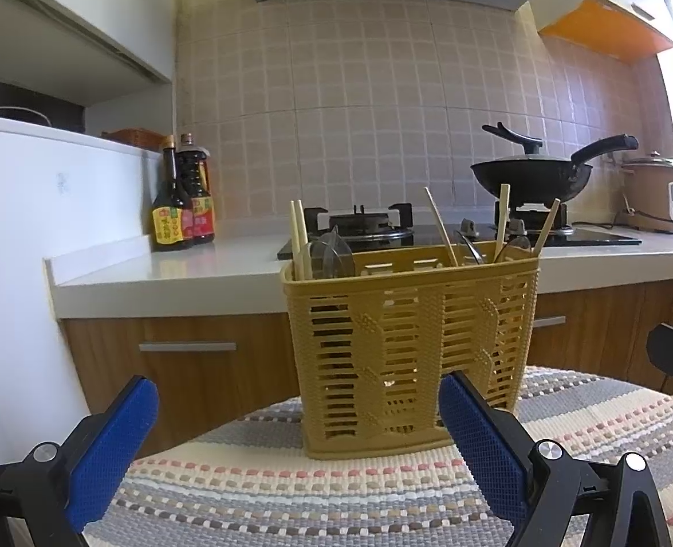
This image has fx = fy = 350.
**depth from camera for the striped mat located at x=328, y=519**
189mm

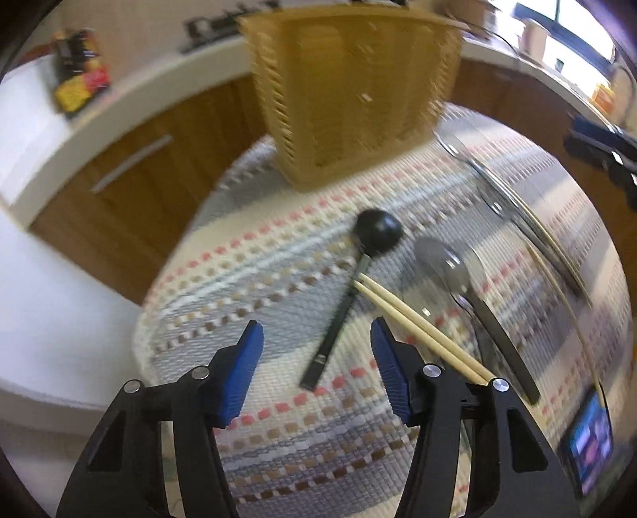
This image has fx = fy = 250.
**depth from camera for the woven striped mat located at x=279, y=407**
133mm

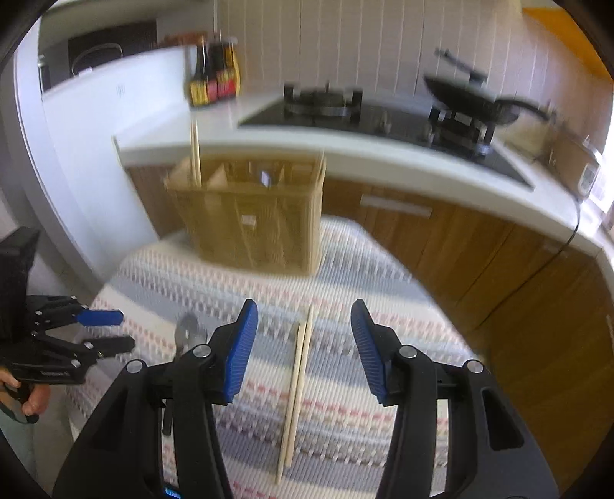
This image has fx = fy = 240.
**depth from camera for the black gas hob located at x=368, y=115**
531mm

